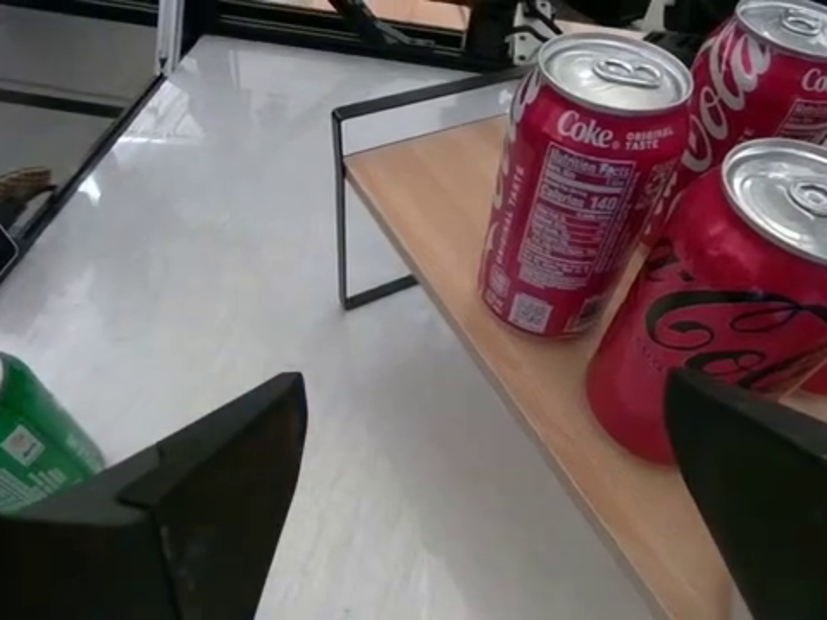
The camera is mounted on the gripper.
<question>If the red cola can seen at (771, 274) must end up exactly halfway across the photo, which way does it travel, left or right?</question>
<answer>left</answer>
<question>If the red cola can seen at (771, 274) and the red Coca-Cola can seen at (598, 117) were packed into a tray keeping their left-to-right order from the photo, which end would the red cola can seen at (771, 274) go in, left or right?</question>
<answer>right</answer>
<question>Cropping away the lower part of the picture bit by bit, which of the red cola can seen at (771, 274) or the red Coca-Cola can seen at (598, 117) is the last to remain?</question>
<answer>the red Coca-Cola can</answer>
